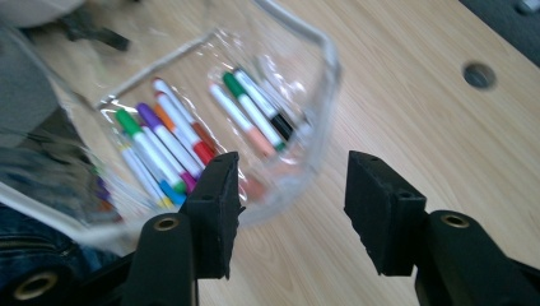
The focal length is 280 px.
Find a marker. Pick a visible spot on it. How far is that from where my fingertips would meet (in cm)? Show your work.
Where the fingertips would meet: pixel (291, 169), depth ≈ 11.2 cm
Marker: pixel (254, 135), depth ≈ 34.8 cm
Ahead = object depth - fingertip depth = 34.8 - 11.2 = 23.6 cm
Right of the fingertips ≈ -2.8 cm
Down from the fingertips ≈ -2.8 cm
Total distance = √(ahead² + right² + down²) = √(23.6² + (-2.8)² + (-2.8)²) = 23.9 cm
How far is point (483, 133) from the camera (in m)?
0.373
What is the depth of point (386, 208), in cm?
7.3
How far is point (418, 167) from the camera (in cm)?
35.3
